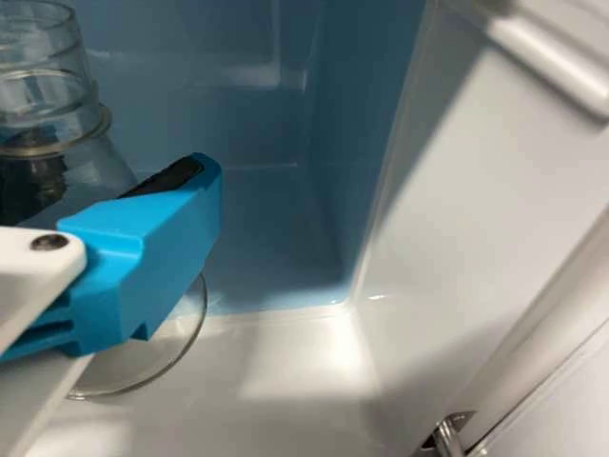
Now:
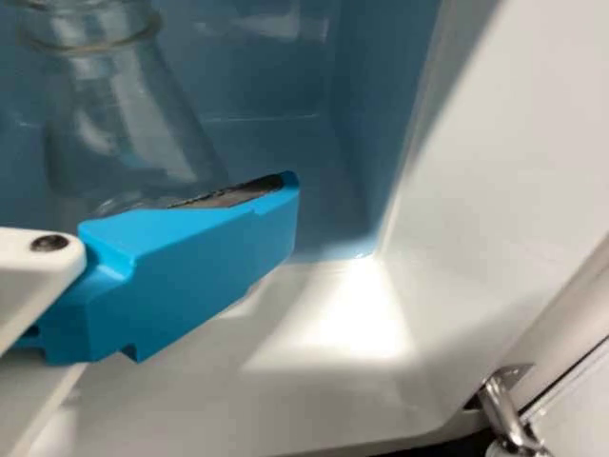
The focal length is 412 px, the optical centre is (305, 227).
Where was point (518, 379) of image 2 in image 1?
[464, 423]
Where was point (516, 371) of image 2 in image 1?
[463, 417]
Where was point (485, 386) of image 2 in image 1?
[439, 428]
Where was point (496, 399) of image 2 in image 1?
[447, 440]
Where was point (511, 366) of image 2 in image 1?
[458, 412]
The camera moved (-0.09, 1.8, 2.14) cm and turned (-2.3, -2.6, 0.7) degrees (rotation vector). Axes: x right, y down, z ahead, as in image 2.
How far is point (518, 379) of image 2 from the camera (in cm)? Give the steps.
Same point in image 1: (464, 423)
Lens distortion: small
Corrected for the turn = (464, 423) rotated by (2.3, 2.6, -0.7) degrees = (485, 404)
Disparity in x = 485 - 518 = -33 px
Pixels from centre = 485 - 305 = 180 px
Depth = (focal length * move right - pixels from centre * move ahead) / disparity = (412 * (-0.09) - 180 * 2.14) / (-33) = (-37.08 - 385.2) / (-33) = -422.28 / (-33) = 12.8 cm
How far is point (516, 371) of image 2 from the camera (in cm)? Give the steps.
Same point in image 1: (463, 417)
Lens distortion: small
Corrected for the turn = (463, 417) rotated by (2.3, 2.6, -0.7) degrees = (484, 399)
Disparity in x = 484 - 516 = -32 px
Pixels from centre = 484 - 305 = 179 px
Depth = (focal length * move right - pixels from centre * move ahead) / disparity = (412 * (-0.09) - 179 * 2.14) / (-32) = (-37.08 - 383.06) / (-32) = -420.14 / (-32) = 13.1 cm
